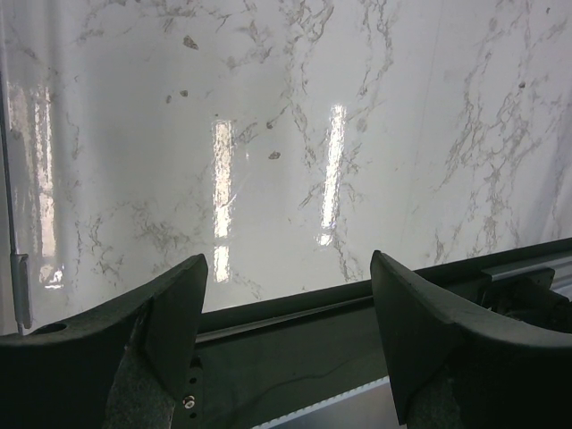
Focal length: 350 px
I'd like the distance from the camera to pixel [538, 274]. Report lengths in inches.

roughly 22.7 in

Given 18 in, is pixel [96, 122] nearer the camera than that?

yes

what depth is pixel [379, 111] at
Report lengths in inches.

roughly 13.1 in

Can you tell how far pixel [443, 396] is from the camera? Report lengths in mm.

roughly 77 mm

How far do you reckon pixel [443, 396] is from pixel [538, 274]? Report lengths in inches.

roughly 24.7 in

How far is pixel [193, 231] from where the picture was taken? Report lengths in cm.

roughly 28.2 cm

